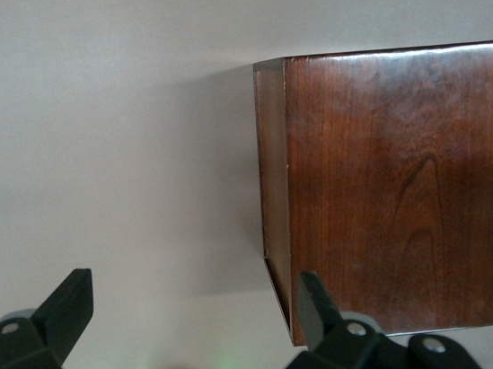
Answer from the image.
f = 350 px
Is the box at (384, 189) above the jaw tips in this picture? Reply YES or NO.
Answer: YES.
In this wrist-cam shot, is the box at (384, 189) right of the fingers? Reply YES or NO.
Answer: YES.
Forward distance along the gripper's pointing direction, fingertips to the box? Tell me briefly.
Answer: Close to 22.3 cm.
